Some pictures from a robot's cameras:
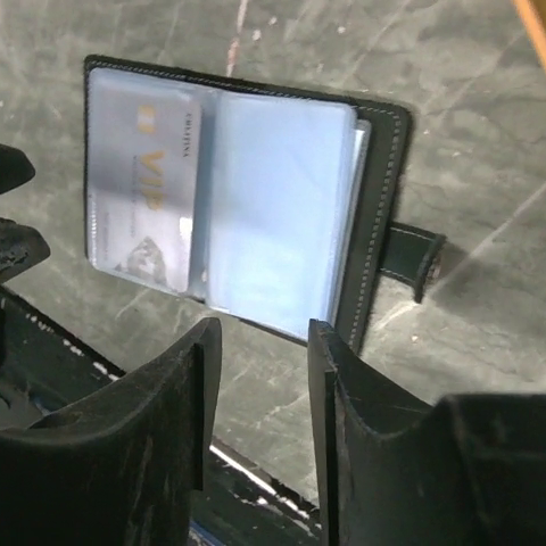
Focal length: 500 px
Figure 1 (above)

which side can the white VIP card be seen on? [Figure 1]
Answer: left
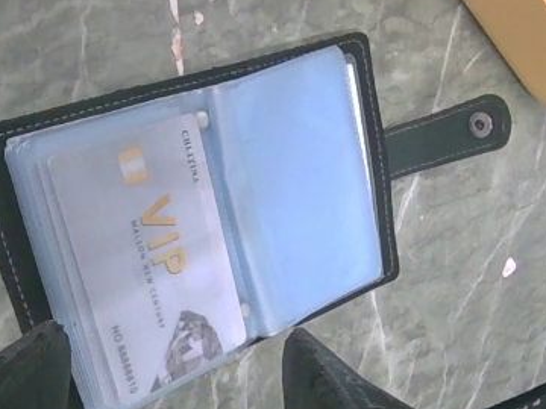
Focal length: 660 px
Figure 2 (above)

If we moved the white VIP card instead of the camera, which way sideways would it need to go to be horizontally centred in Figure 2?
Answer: right
